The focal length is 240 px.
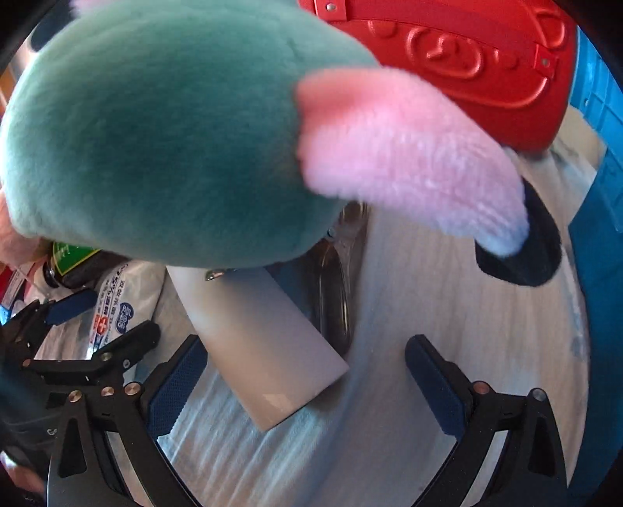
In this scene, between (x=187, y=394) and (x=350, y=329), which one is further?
(x=350, y=329)

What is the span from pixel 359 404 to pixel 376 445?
0.074 feet

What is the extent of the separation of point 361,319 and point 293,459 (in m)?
0.077

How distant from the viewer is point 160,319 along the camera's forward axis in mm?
121

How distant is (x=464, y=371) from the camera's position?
89 millimetres

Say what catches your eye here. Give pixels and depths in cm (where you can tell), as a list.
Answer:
- blue bin (600, 242)
- white cylinder (261, 343): 8.1 cm
- teal-and-pink plush toy (175, 133)
- red case (460, 59)

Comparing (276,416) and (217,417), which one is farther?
(217,417)

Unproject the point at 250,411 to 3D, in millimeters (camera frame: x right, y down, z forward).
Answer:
(-21, 53, 74)

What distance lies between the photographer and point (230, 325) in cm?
8.5

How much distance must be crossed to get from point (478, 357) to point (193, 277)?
0.140m

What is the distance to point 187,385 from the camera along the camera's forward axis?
0.083 metres

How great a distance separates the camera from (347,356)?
0.344 feet

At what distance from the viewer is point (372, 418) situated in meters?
0.090

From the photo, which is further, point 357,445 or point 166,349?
point 166,349

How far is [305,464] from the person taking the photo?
0.084 meters

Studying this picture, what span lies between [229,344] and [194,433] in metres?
0.070

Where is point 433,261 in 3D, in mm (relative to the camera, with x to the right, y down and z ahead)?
(68, -2, 117)

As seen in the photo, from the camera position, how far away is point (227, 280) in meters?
0.093
